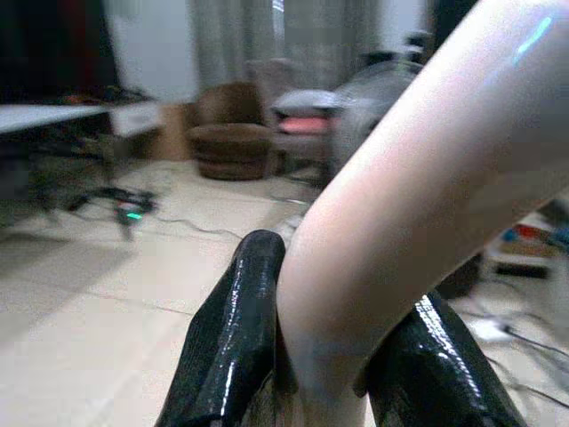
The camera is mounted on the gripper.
lens-to-point at (305, 348) distance	6.2cm
lens-to-point at (364, 390) distance	7.1cm
lens-to-point at (338, 382) distance	6.5cm
lens-to-point at (330, 405) distance	6.9cm
lens-to-point at (284, 339) distance	6.3cm
lens-to-point at (244, 265) distance	6.9cm
d(the point at (244, 265), the point at (330, 405))	3.1cm
